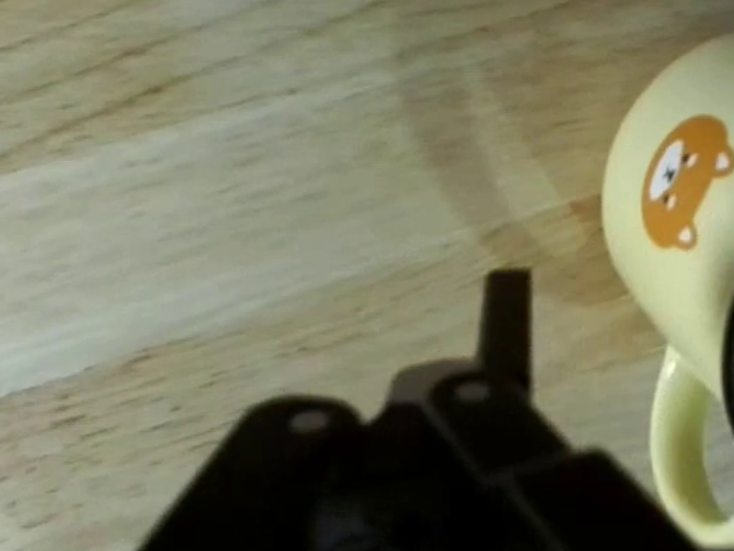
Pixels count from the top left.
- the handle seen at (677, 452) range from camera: 28.5 cm
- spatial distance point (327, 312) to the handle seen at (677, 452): 10.7 cm
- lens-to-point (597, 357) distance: 28.3 cm
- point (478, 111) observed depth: 24.8 cm
